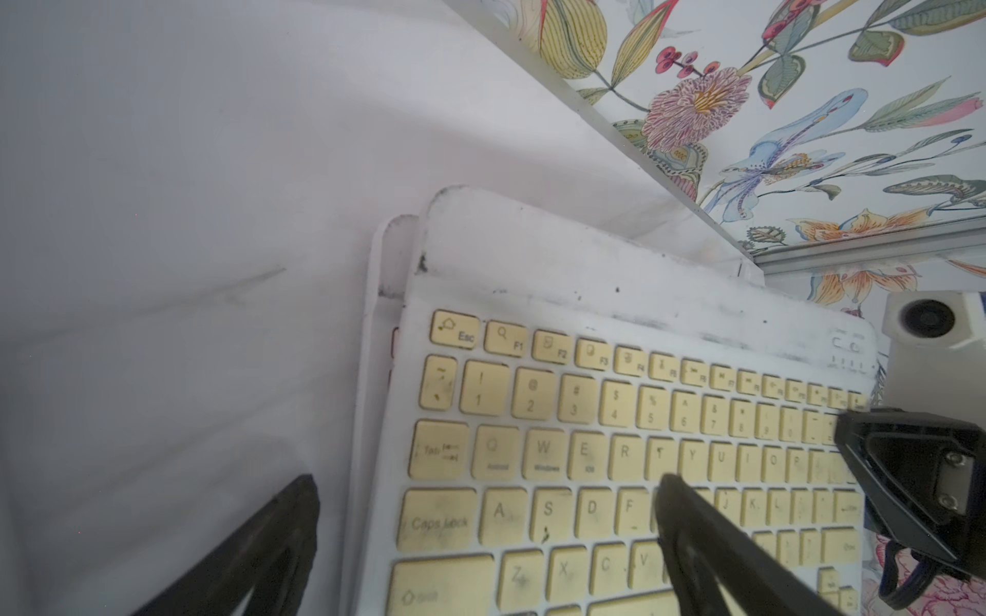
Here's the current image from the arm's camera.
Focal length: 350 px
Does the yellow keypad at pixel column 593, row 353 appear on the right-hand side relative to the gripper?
yes
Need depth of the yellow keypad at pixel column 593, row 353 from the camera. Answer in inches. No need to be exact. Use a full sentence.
The photo places the yellow keypad at pixel column 593, row 353 at a depth of 5 inches.
